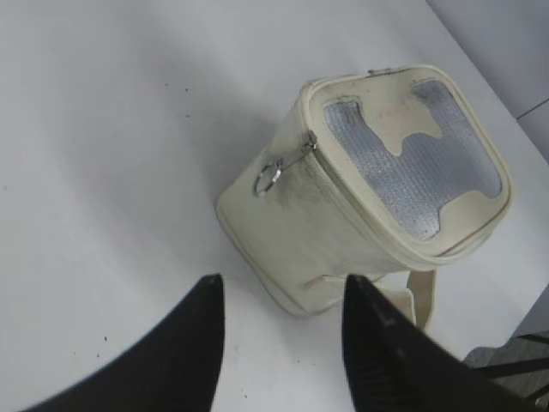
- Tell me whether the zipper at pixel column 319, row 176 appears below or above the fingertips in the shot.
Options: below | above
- above
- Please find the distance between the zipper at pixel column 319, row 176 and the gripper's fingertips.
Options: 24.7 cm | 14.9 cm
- 14.9 cm
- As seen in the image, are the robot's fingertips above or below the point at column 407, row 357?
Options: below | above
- above
